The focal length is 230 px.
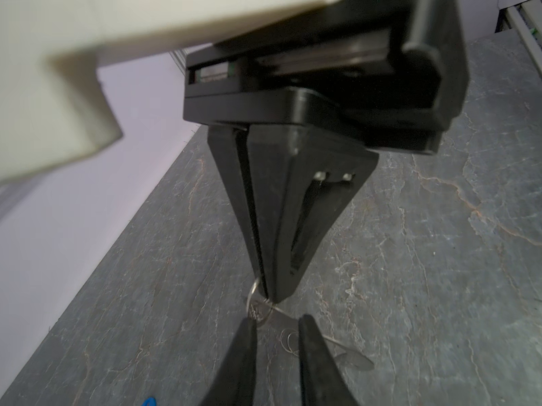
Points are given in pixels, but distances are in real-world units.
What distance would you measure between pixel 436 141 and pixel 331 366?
0.268 ft

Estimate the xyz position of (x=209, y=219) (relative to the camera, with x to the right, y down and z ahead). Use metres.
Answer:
(-0.110, 0.027, 0.411)

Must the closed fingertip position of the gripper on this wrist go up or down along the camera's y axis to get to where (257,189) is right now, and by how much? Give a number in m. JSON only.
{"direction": "up", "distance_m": 0.054}

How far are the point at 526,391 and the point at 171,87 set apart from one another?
82.1 centimetres

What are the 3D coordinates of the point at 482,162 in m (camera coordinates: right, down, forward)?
(0.241, -0.044, 0.258)

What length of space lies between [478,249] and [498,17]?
0.47m

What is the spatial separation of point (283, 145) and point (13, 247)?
1.901ft

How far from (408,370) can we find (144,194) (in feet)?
2.02

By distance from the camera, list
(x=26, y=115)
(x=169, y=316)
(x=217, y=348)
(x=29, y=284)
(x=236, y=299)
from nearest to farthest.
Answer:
(x=26, y=115), (x=217, y=348), (x=236, y=299), (x=169, y=316), (x=29, y=284)

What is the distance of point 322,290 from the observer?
251 mm

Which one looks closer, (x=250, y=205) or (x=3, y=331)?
(x=250, y=205)

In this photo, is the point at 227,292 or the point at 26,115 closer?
the point at 26,115

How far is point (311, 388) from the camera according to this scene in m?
0.07

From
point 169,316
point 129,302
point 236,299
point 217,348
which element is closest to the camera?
point 217,348

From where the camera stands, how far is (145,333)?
0.32 metres

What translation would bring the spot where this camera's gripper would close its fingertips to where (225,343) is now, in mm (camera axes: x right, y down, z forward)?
(-52, 100, 169)

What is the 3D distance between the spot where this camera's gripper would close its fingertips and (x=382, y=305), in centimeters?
16.9

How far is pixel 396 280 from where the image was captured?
226 millimetres

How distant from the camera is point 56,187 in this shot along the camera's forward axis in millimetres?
459

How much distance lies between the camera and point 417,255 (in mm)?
230

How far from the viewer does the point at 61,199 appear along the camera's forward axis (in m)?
0.47

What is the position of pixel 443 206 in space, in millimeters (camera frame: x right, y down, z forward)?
(188, 4, 248)

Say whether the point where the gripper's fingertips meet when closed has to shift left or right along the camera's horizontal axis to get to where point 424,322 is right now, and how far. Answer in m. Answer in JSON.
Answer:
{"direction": "right", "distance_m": 0.133}

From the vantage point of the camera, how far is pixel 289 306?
25.7cm

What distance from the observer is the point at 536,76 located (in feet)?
0.96

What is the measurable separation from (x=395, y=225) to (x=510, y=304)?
0.11 metres

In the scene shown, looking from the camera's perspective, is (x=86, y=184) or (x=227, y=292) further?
(x=86, y=184)
